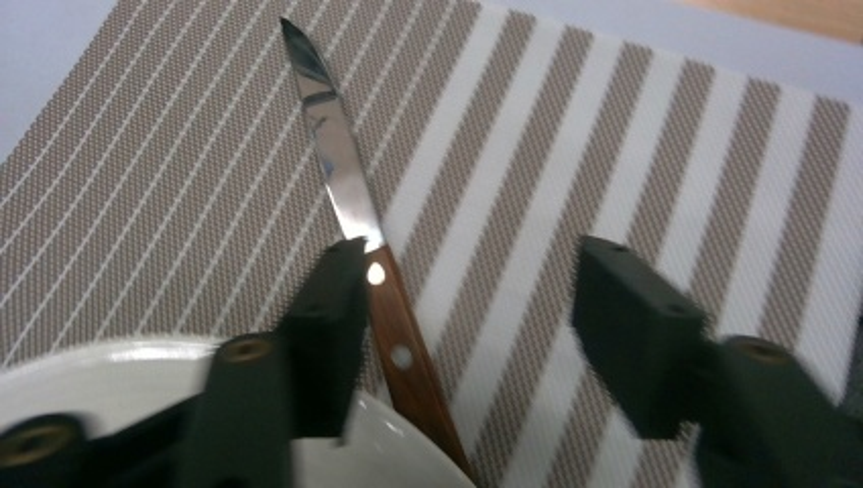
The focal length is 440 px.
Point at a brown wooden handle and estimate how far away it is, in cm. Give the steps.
Position in the image: (406, 360)
Edge pixels: (385, 376), (429, 361)
Apparent size = √((429 - 385)² + (376 - 361)²) = 46 px
Physical size ≈ 1.5 cm
Distance from the camera = focal length · physical size / apparent size = 440 · 1.5 / 46 = 14.3 cm
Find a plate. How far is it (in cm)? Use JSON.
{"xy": [108, 381], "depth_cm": 11.3}
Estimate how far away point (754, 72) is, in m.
0.159
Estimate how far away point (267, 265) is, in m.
0.154
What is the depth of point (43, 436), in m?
0.054
